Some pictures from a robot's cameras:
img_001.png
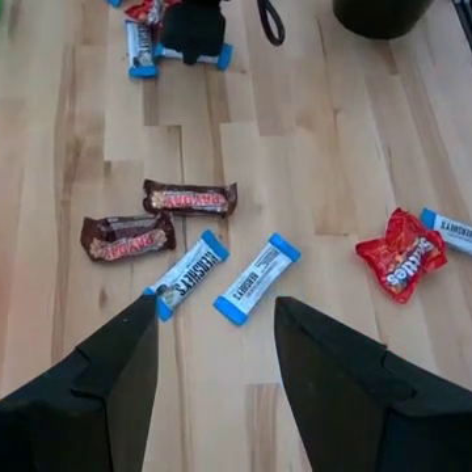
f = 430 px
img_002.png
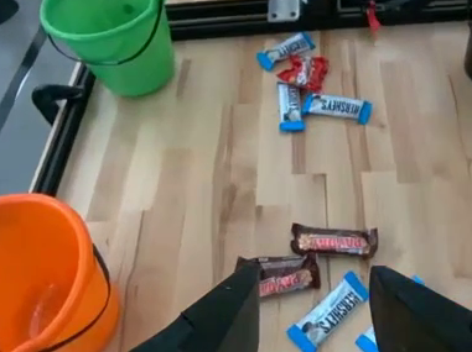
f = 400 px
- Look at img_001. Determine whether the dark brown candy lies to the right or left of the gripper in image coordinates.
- left
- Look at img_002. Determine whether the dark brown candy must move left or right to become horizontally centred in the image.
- left
